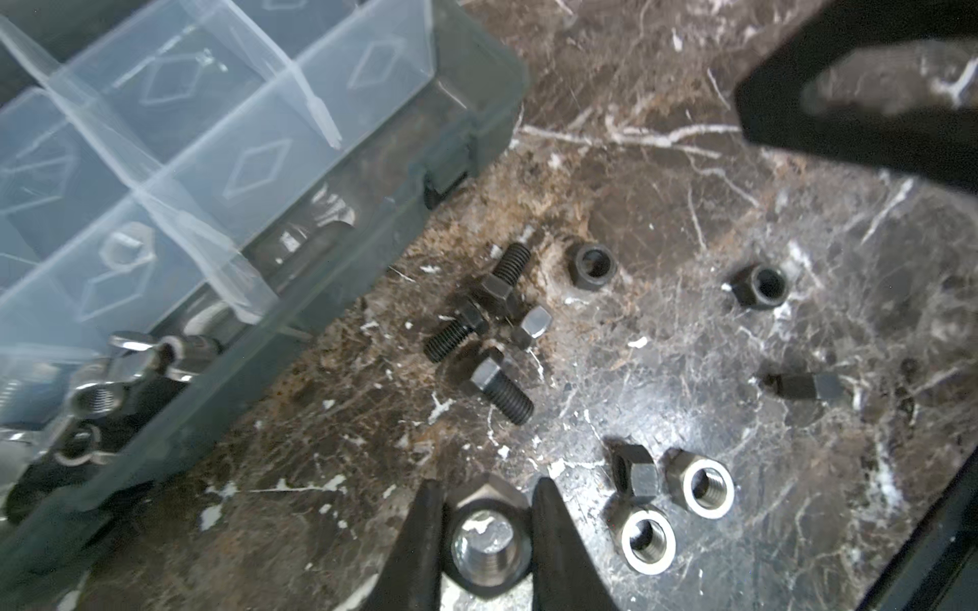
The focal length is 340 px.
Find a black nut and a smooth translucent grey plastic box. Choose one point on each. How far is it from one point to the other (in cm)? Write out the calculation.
Black nut: at (592, 261), depth ≈ 18.2 cm
Smooth translucent grey plastic box: at (168, 141), depth ≈ 17.8 cm
Difference in the image plane ≈ 22.9 cm
Depth difference = 18.2 - 17.8 = 0.4 cm
Distance = sqrt(difference in the image plane^2 + depth difference^2) = sqrt(22.9^2 + 0.4^2) = 22.9 cm
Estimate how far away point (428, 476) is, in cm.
16.1
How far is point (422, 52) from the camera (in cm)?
18.1
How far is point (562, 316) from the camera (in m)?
0.178
